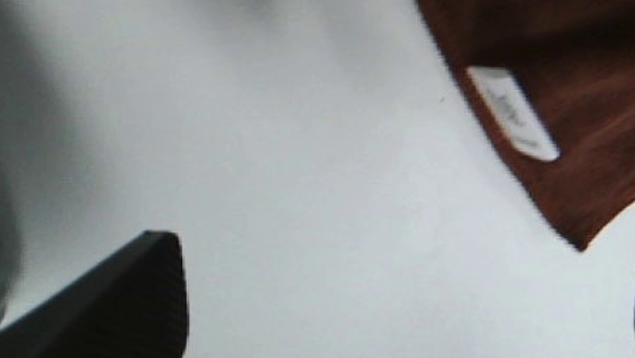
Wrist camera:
Question: What is the distance between the camera and the white tag at x=497, y=87?
a) 207 mm
b) 99 mm
Answer: a)

Question: The white tag at x=497, y=87: how long?
a) 3 mm
b) 35 mm
c) 16 mm
d) 7 mm
Answer: b)

